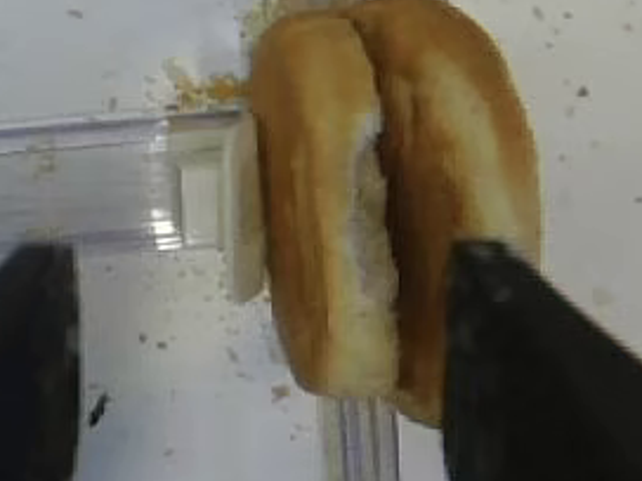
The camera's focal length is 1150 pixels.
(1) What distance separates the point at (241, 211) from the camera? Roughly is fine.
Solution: 24 cm
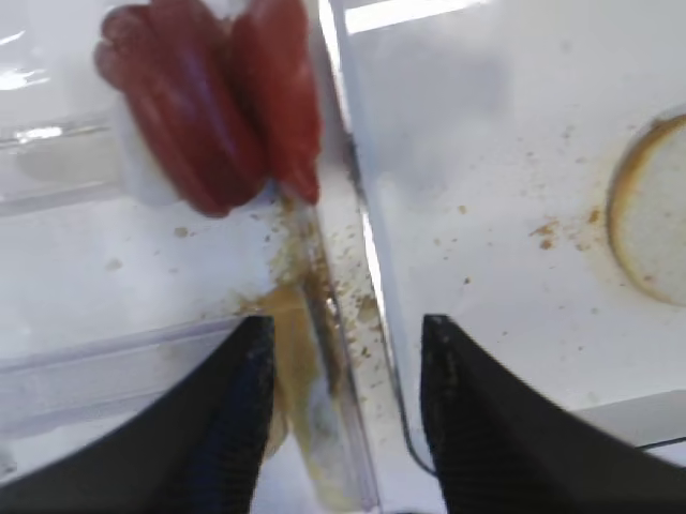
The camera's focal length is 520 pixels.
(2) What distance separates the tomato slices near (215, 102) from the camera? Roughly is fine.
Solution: 17 cm
